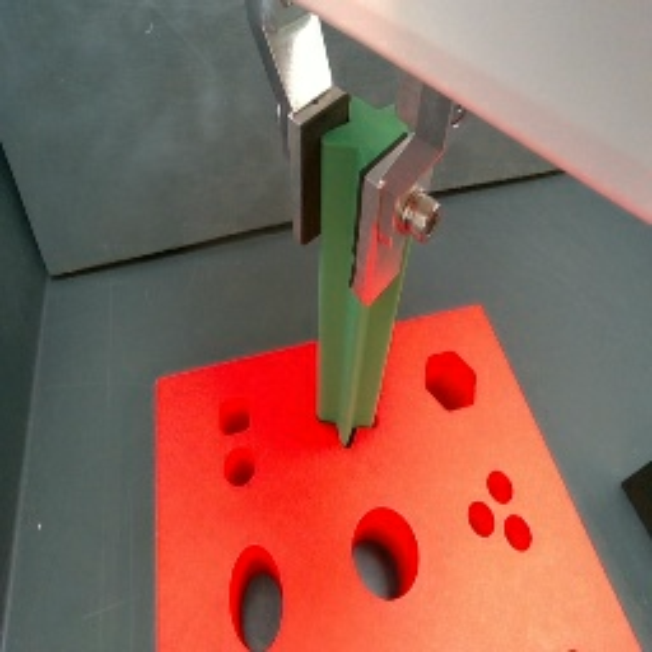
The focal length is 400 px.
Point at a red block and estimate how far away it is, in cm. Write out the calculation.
Position in the image: (457, 480)
Edge pixels: (156, 480), (561, 480)
Size in the image = 561 - 156 = 405 px
Actual size ~ 23.5 cm
Depth = focal length * actual size / size in the image = 400 * 23.5 / 405 = 23.2 cm
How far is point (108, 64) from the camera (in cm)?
33.2
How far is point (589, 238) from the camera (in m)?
0.406
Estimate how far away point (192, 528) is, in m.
0.214
